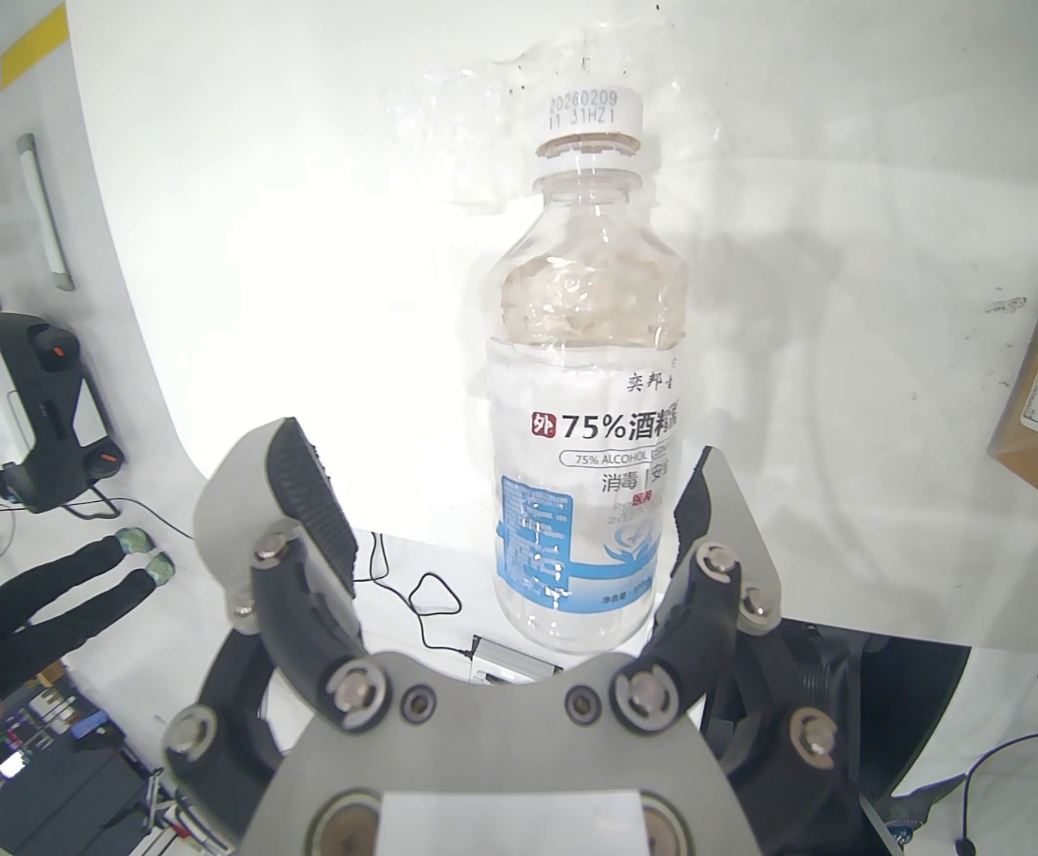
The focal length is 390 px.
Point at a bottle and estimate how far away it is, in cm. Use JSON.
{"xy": [581, 352], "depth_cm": 9.8}
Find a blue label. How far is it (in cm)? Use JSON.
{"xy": [535, 530], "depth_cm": 11.6}
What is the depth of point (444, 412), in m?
0.19
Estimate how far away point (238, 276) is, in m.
0.20
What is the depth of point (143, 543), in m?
1.63
